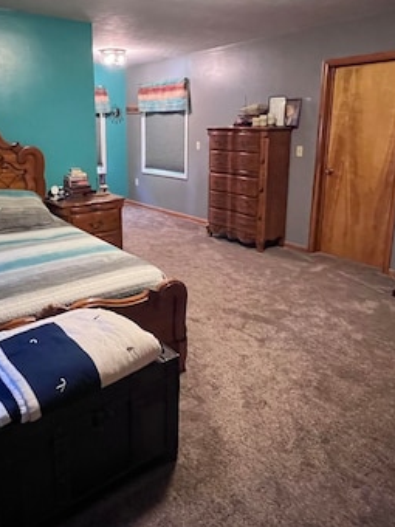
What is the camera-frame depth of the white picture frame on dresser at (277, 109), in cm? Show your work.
Edges: (278, 96), (276, 126)
Actual size parallel to the image plane ≈ 33.0 cm
Size in the image = √((278 - 276)² + (126 - 96)²) = 30 px
Focal length ≈ 410 px
Depth = focal length · actual size / size in the image = 410 · 33.0 / 30 = 451.0 cm
